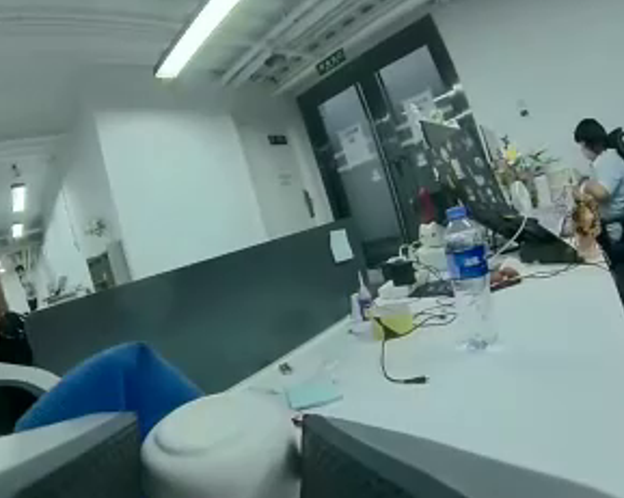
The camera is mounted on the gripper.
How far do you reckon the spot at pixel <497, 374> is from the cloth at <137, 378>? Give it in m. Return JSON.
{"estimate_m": 0.5}
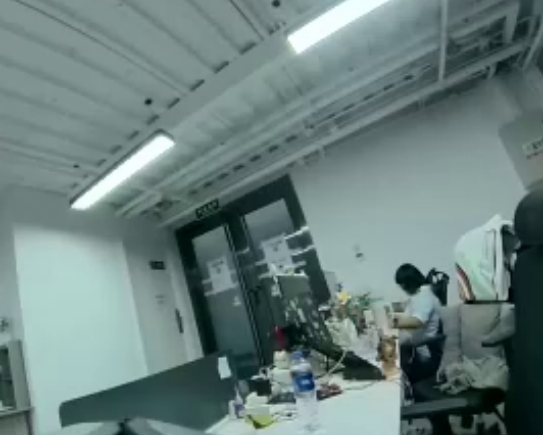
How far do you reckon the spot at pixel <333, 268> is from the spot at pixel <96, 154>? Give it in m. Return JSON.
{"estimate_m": 2.8}
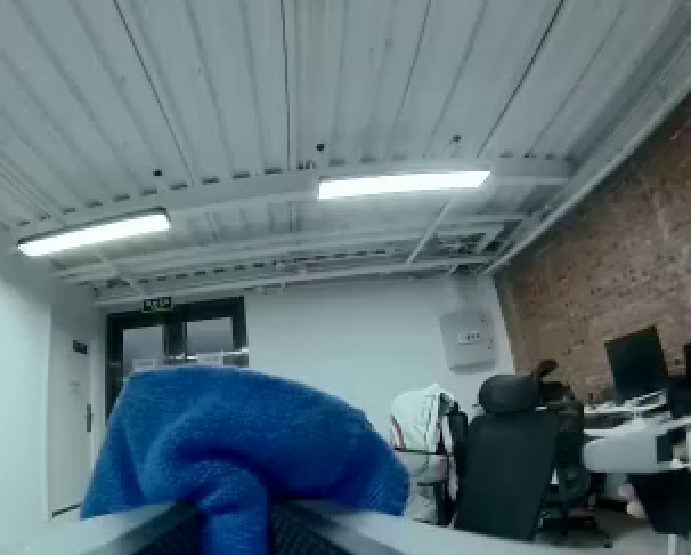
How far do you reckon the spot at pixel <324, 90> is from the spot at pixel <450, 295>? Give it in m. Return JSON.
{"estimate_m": 3.1}
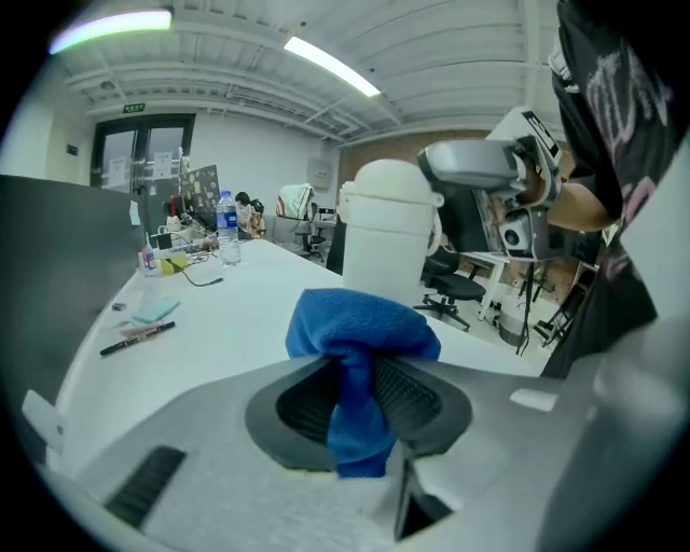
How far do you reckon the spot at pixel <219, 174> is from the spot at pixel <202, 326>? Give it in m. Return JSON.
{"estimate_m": 3.3}
